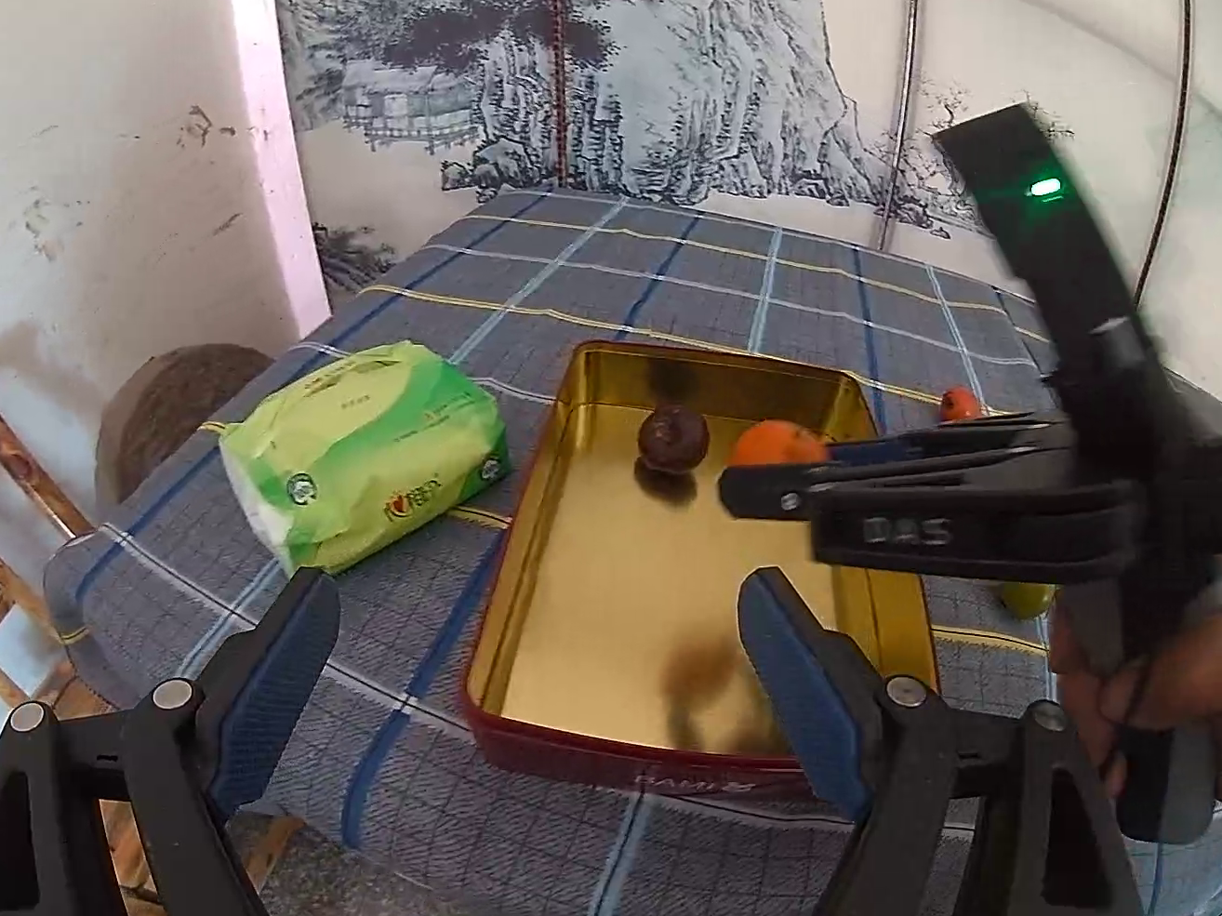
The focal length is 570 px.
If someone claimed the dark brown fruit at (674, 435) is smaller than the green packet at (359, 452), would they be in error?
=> No.
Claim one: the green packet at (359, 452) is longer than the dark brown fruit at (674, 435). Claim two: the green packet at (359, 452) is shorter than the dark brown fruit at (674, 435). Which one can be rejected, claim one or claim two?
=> Claim two.
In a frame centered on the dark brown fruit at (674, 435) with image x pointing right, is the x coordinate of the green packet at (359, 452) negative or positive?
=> Negative.
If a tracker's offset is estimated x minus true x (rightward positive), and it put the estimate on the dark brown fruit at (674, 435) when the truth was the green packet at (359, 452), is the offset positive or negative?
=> Positive.
